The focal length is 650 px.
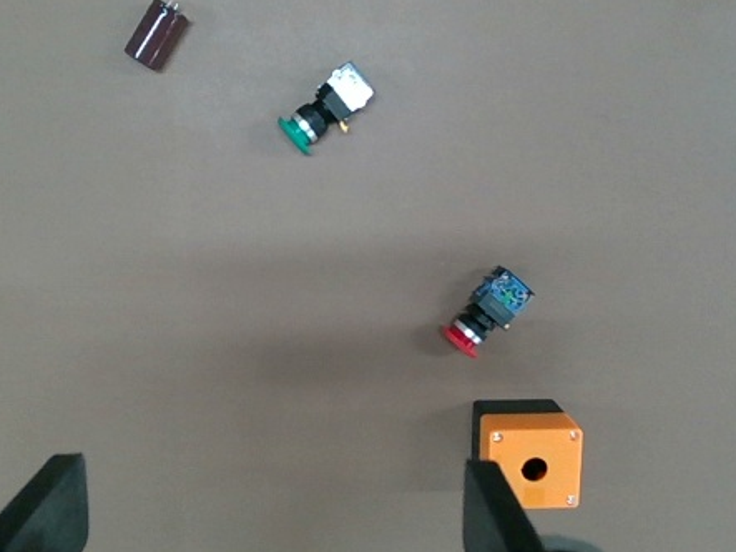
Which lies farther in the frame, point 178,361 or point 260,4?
point 178,361

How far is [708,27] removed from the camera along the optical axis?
544 millimetres

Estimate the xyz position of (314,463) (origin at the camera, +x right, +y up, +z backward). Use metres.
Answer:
(-0.050, -0.173, -0.607)

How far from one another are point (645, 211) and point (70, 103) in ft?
1.659

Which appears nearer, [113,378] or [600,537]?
[113,378]

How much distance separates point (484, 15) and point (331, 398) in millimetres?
359

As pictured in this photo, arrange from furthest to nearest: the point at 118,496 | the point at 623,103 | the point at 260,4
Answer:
the point at 118,496
the point at 623,103
the point at 260,4

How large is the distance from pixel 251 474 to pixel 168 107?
1.124ft

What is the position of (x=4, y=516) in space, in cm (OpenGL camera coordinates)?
(-6.9, -4.6, -12.0)

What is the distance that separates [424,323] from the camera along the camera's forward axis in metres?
0.584

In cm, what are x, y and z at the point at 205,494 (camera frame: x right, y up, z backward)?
(-15.4, -20.5, -60.7)

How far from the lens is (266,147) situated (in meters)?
0.542

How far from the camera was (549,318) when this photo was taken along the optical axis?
1.936 ft

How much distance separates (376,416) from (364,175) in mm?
221

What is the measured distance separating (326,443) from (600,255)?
29.9 cm

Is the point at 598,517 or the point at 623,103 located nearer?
the point at 623,103

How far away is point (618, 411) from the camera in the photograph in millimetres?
613

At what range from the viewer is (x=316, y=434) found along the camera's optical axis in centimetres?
60.1

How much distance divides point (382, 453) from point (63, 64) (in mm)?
446

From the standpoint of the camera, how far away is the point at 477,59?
0.538 m

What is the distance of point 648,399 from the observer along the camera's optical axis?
61.3 cm

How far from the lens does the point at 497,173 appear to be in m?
0.559

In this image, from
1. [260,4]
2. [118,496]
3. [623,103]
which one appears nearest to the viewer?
[260,4]
